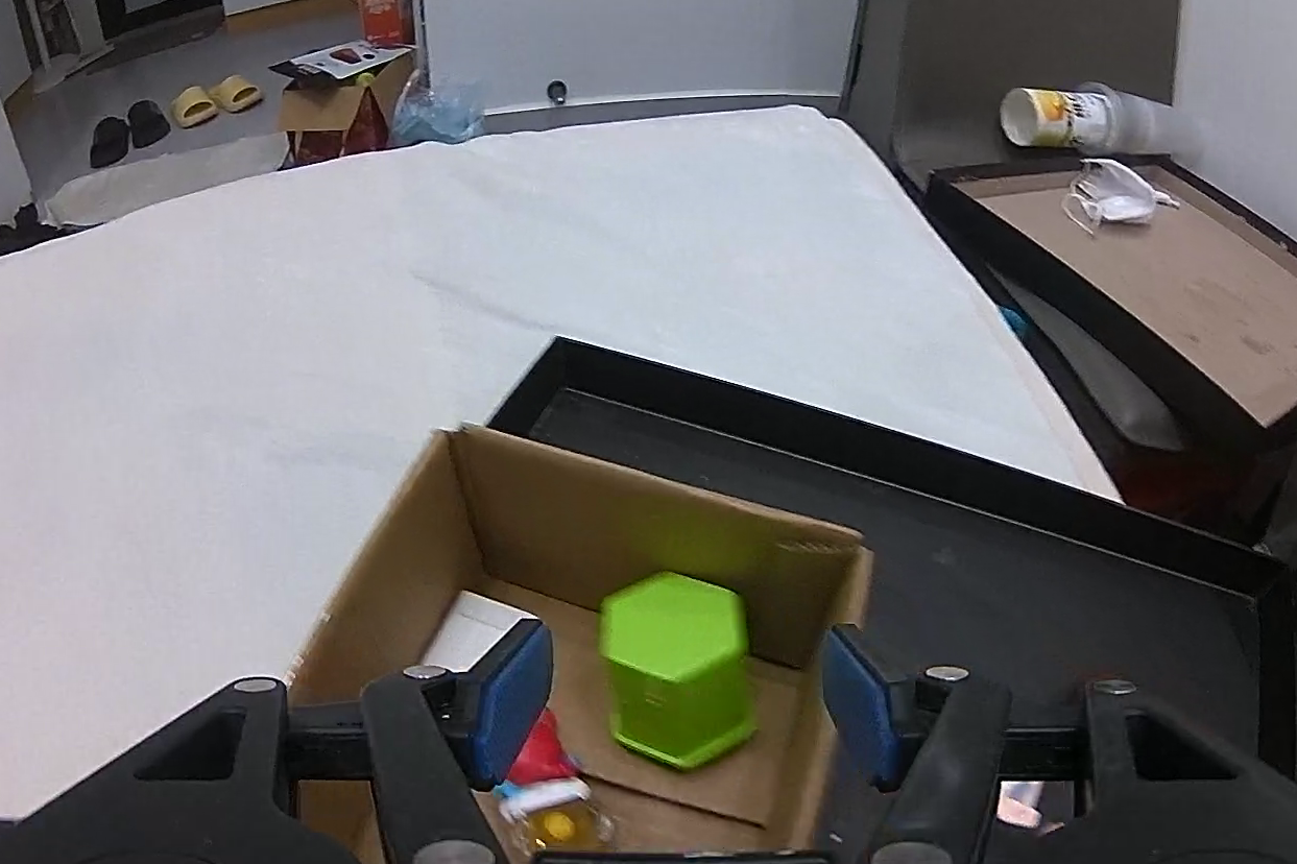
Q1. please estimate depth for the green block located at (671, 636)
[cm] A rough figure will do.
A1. 26 cm

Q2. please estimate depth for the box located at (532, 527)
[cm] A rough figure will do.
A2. 30 cm

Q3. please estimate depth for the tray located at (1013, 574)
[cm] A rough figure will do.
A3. 36 cm

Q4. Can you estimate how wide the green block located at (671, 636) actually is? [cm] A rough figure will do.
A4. 5 cm

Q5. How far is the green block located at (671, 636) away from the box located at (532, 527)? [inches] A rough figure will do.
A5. 3 in

